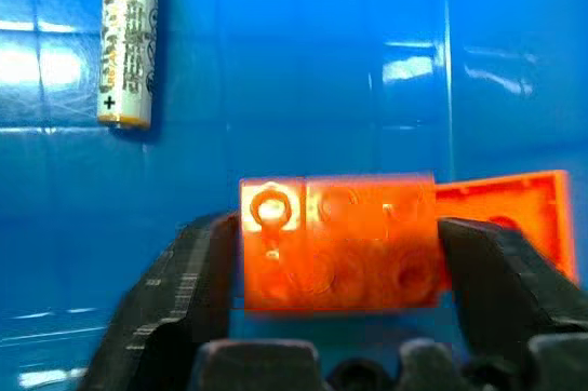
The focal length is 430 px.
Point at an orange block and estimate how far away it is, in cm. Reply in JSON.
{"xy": [342, 245], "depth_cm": 10.1}
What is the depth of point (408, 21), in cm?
15.3
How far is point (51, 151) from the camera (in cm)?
12.1
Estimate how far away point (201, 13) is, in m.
0.13
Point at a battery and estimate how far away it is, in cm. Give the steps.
Pixel: (129, 43)
Edges: (101, 43), (156, 46)
Apparent span = sqrt((156 - 101)**2 + (46 - 43)**2) = 55 px
Physical span ~ 1.5 cm
Distance = focal length * physical span / apparent span = 430 * 1.5 / 55 = 11.7 cm
